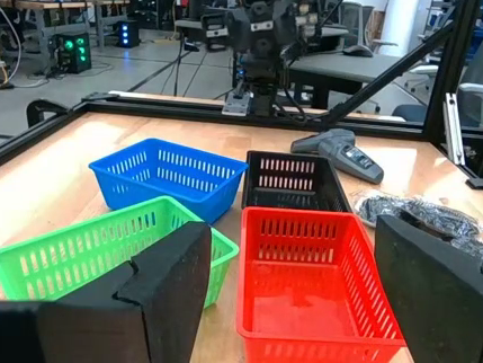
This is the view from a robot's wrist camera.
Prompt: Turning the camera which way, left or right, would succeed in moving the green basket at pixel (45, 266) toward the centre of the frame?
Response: left

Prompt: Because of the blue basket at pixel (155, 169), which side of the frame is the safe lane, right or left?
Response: right

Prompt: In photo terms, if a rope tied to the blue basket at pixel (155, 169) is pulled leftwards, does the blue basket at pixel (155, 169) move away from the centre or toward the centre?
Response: away from the centre

